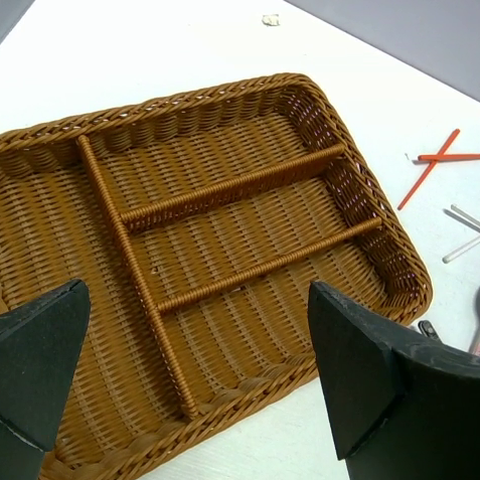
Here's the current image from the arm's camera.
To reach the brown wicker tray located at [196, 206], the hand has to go left.
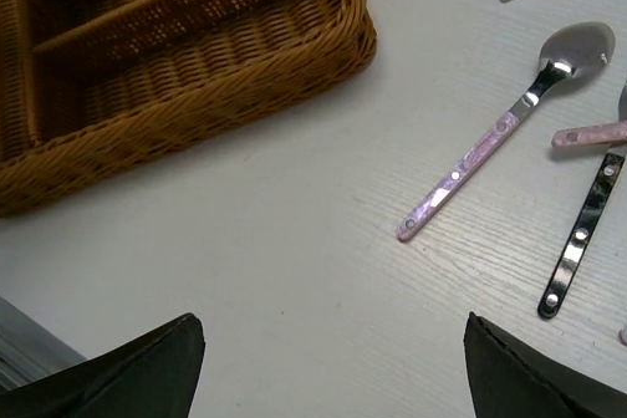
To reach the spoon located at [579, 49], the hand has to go right.
